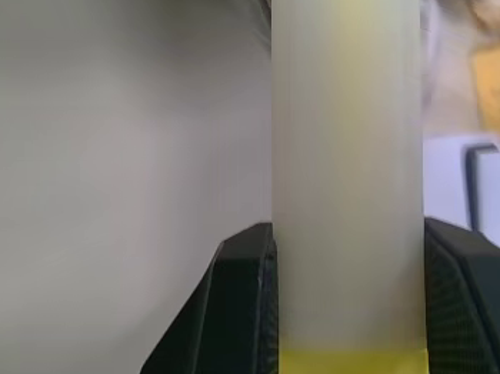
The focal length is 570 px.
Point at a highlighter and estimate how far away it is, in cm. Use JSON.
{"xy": [347, 103], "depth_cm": 9.0}
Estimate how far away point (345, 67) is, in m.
0.09
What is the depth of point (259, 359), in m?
0.06
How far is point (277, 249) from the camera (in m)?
0.09
